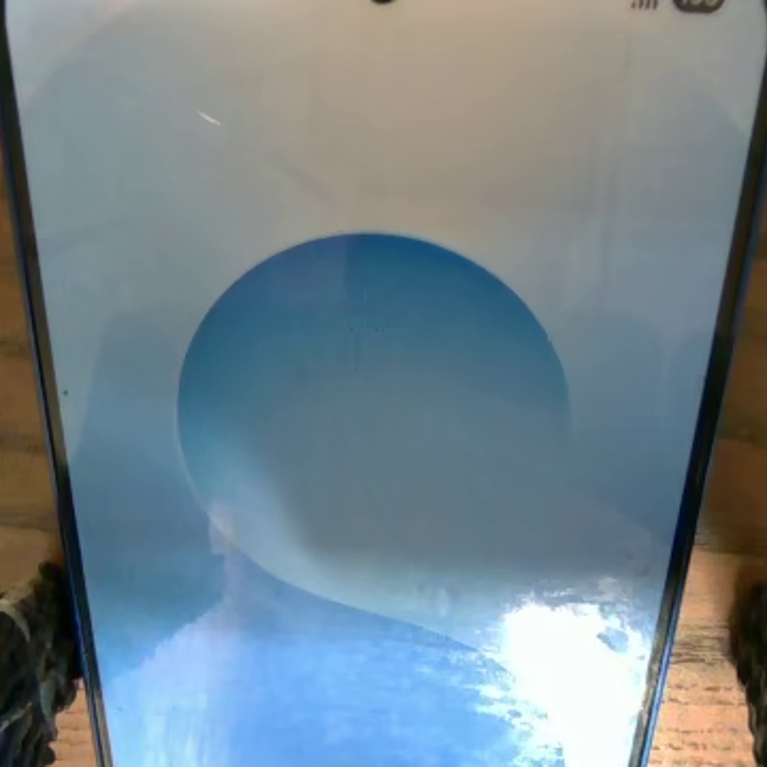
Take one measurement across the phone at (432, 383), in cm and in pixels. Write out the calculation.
Real size ~ 7.6 cm
Edges: (39, 383), (723, 383)
Apparent size = 723 - 39 = 684 px
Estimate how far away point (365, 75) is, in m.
0.06
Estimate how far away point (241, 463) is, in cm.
7.9
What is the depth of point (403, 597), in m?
0.09
